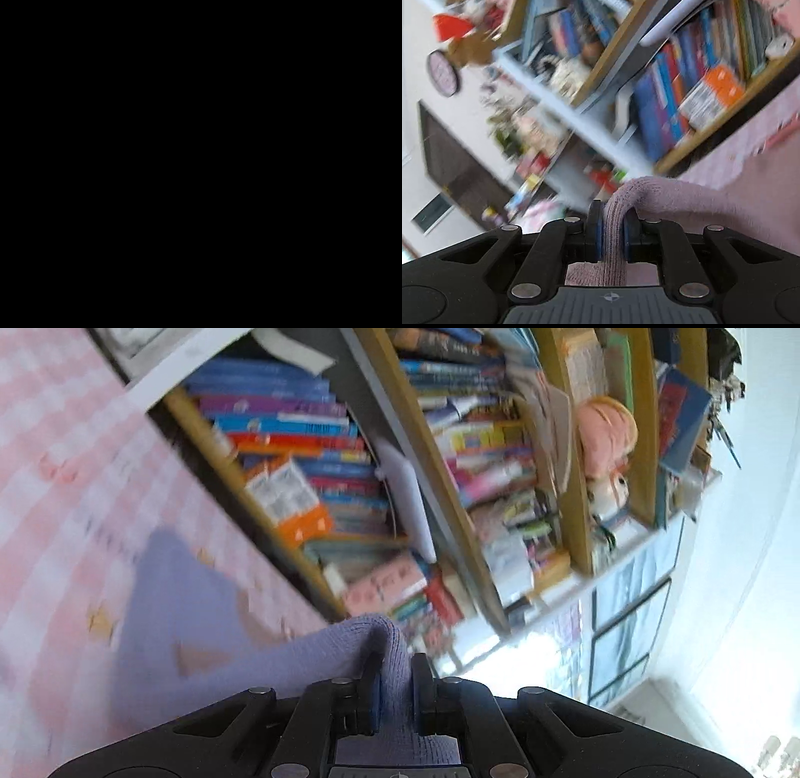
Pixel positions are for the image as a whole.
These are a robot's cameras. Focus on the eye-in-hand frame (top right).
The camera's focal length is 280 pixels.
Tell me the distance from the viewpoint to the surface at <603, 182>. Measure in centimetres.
I'd estimate 92.2 centimetres.
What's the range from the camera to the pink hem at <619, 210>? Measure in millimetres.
I'd say 115 millimetres.
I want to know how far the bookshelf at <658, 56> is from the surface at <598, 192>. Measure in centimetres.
Close to 60.4 centimetres.
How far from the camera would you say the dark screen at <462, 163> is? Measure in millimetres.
About 2054 millimetres from the camera.
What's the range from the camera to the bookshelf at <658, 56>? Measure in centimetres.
Roughly 64.7 centimetres.
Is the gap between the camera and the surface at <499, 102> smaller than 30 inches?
no
